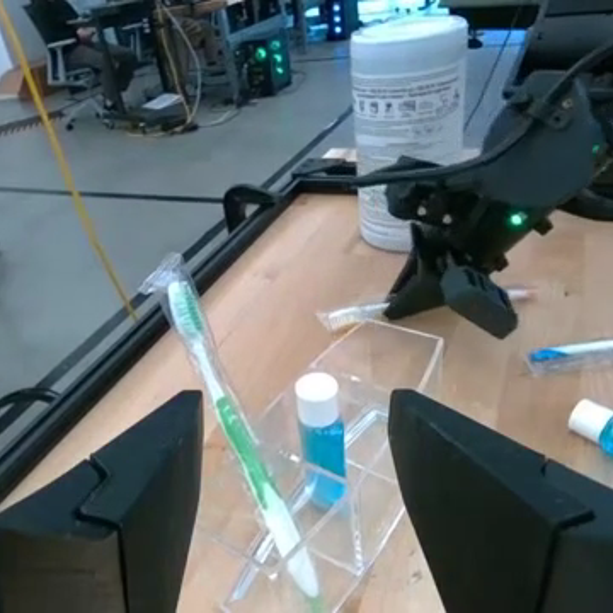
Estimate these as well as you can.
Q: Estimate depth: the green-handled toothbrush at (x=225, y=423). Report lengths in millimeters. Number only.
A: 284
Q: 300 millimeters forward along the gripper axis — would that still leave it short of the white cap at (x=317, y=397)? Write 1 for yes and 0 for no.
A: 0
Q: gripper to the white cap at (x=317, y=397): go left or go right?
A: right
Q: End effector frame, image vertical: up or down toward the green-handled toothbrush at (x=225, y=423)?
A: down
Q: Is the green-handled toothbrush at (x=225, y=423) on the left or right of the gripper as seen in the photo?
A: left
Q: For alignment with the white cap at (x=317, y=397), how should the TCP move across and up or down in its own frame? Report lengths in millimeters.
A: right by 28, down by 83
